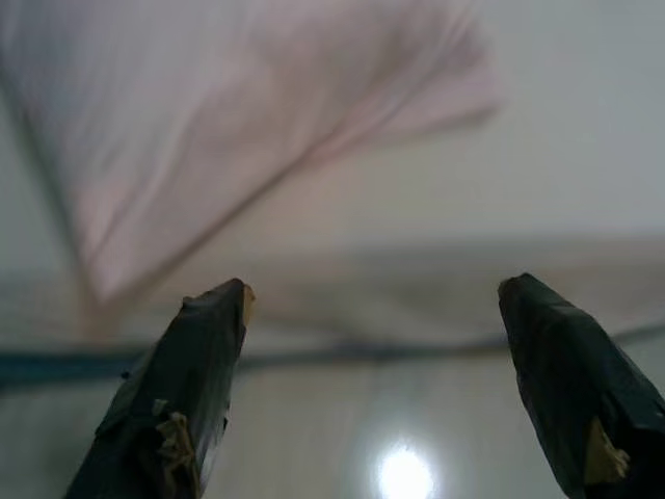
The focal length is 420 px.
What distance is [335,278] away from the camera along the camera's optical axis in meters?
0.382

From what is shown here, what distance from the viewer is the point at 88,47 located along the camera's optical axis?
257 millimetres

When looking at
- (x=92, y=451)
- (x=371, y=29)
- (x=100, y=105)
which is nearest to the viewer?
(x=92, y=451)

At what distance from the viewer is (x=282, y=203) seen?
1.157 feet

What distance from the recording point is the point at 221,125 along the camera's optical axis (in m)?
0.274

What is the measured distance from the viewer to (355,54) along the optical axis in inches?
12.78

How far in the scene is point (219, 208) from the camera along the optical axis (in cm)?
29.1

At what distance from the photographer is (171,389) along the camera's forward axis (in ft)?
0.221

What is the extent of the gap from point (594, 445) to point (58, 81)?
0.316 metres

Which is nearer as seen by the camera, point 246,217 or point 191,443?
point 191,443

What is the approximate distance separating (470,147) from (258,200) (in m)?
0.208

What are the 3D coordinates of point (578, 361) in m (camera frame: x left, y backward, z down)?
(-0.042, -0.072, 0.020)

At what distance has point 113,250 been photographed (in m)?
0.250

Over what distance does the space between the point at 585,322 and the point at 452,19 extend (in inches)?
13.49

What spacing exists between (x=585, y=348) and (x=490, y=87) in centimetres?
39.0

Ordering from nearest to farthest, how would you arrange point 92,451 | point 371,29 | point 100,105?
point 92,451, point 100,105, point 371,29

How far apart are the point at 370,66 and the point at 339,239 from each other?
0.143 m

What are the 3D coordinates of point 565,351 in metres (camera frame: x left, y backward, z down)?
(-0.042, -0.075, 0.019)

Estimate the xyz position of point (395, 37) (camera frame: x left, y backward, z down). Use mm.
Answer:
(-51, -336, -166)

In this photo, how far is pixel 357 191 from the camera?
14.51 inches

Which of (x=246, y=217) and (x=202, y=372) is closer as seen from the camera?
(x=202, y=372)

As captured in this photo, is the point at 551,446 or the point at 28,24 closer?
the point at 551,446

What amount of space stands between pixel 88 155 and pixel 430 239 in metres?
0.263
